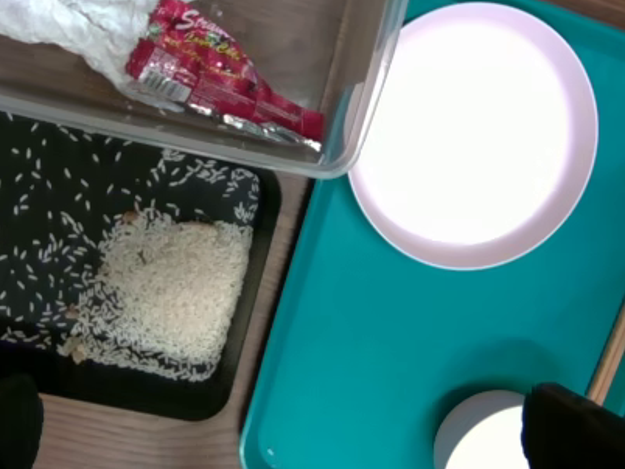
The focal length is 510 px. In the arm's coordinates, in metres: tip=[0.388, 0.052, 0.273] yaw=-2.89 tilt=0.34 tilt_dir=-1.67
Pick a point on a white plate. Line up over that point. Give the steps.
White plate: pixel (471, 173)
Spot straight below the gripper: (238, 216)
Gap right in the picture ≈ 0.174 m
Gap up in the picture ≈ 0.033 m
Picture right, in the arm's axes = (cos(yaw), sin(yaw)) = (cos(-2.89), sin(-2.89)) = (-0.969, -0.249)
Picture up, in the arm's axes = (-sin(yaw), cos(yaw)) = (0.249, -0.969)
Move = gap right × picture right + gap up × picture up = 0.174 × (-0.969, -0.249) + 0.033 × (0.249, -0.969) = (-0.160, -0.075) m
Goal = tip + move = (0.388, 0.052) + (-0.160, -0.075) = (0.228, -0.023) m
Distance to move = √((-0.160)² + (-0.075)²) = 0.177 m
Already lined up (within 0.02 m)? 0.177 ≥ 0.02, so no
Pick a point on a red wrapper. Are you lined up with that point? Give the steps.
Red wrapper: pixel (192, 66)
Spot straight below the gripper: (238, 216)
Gap right in the picture ≈ -0.030 m
Gap up in the picture ≈ 0.102 m
Picture right, in the arm's axes = (cos(yaw), sin(yaw)) = (cos(-2.89), sin(-2.89)) = (-0.969, -0.249)
Picture up, in the arm's axes = (-sin(yaw), cos(yaw)) = (0.249, -0.969)
Move = gap right × picture right + gap up × picture up = -0.030 × (-0.969, -0.249) + 0.102 × (0.249, -0.969) = (0.054, -0.091) m
Goal = tip + move = (0.388, 0.052) + (0.054, -0.091) = (0.442, -0.039) m
Distance to move = √(0.054² + (-0.091)²) = 0.106 m
Lined up (within 0.02 m)? 0.106 ≥ 0.02, so no
